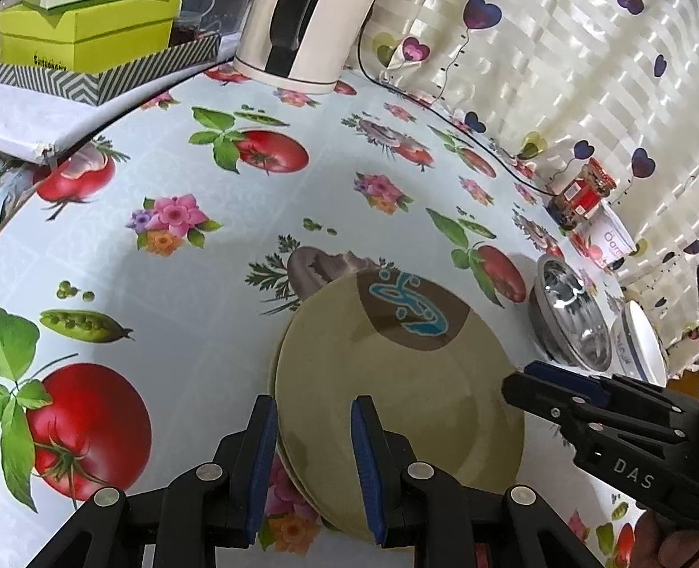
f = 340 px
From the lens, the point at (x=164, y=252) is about 18 centimetres away.
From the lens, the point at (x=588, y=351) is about 29 centimetres away.
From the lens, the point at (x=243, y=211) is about 22 centimetres away.
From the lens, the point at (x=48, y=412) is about 11 centimetres away.
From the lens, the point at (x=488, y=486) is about 15 centimetres away.
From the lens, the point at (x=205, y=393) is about 15 centimetres away.
